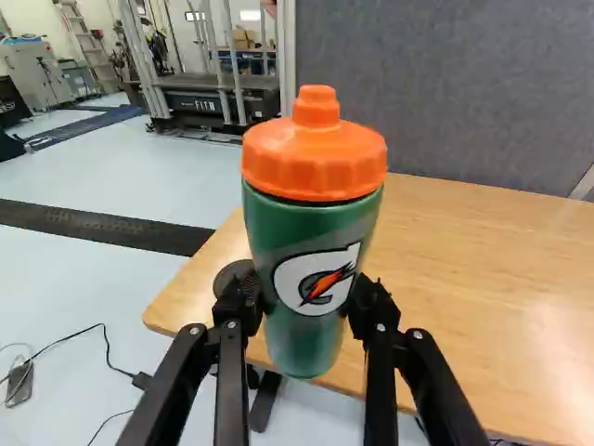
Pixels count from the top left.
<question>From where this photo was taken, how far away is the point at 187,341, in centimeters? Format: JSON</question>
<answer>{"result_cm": 11.3}</answer>
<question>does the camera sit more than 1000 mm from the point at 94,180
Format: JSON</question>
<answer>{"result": true}</answer>
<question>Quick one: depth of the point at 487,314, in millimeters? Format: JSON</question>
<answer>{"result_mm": 325}</answer>
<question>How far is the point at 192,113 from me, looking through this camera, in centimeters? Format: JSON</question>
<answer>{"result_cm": 260.9}</answer>
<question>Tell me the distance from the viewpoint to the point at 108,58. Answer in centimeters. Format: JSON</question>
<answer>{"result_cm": 476.5}</answer>
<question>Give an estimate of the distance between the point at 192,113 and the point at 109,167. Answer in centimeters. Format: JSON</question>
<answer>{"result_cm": 106.7}</answer>
